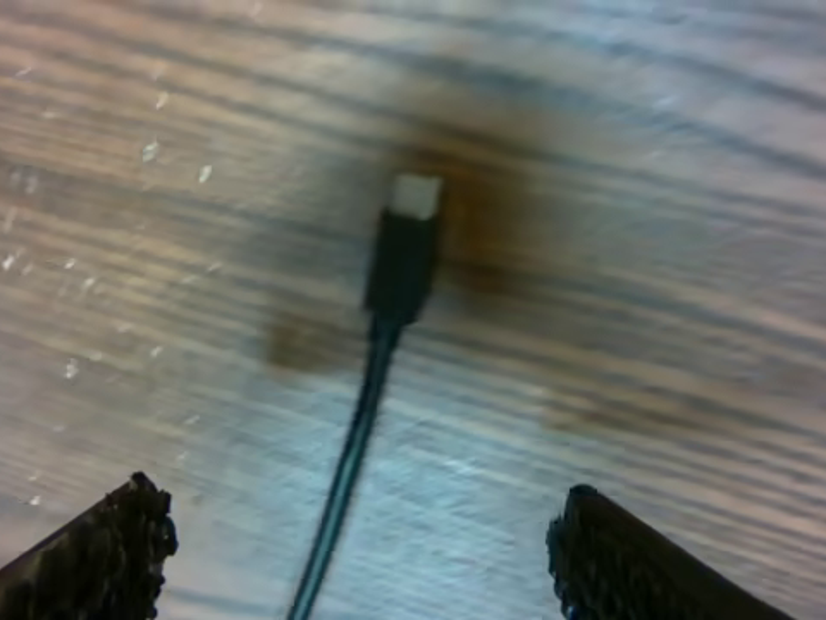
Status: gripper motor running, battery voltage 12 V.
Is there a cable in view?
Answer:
Yes, a cable is lying on the surface.
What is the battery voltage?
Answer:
The battery voltage is 12 V.
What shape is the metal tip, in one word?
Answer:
Rectangular
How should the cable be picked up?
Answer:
Grip the plug's black housing gently.
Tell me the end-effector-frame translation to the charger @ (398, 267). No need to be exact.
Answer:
About 5 mm to the right, 33 mm up and 29 mm forward.
